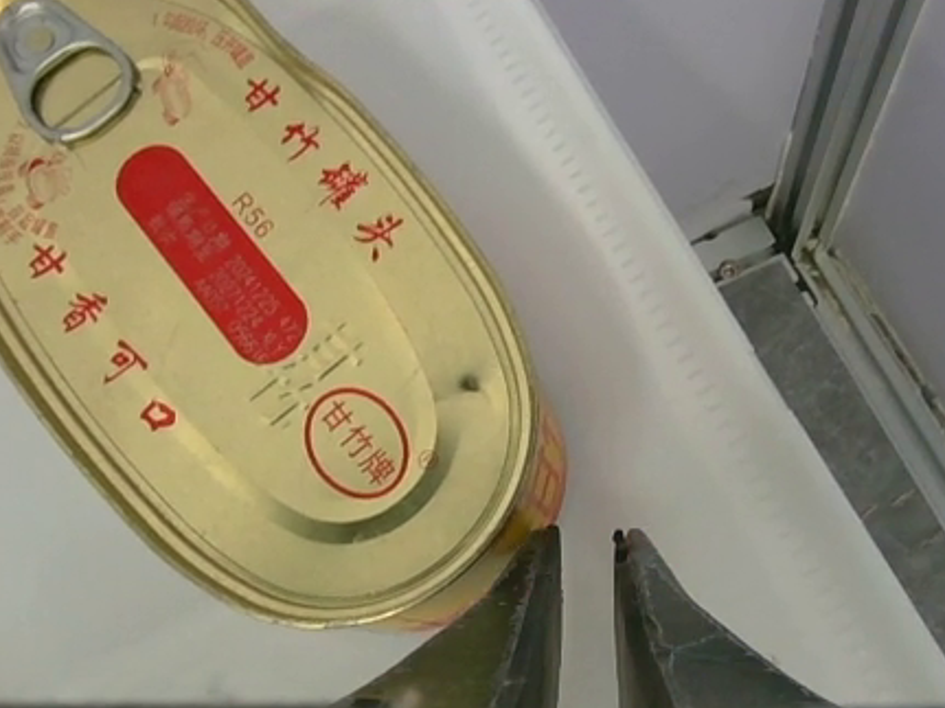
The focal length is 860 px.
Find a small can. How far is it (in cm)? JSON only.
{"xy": [224, 288], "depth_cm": 14.2}
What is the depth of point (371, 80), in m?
0.194
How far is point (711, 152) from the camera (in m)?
0.455
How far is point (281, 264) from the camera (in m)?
0.142
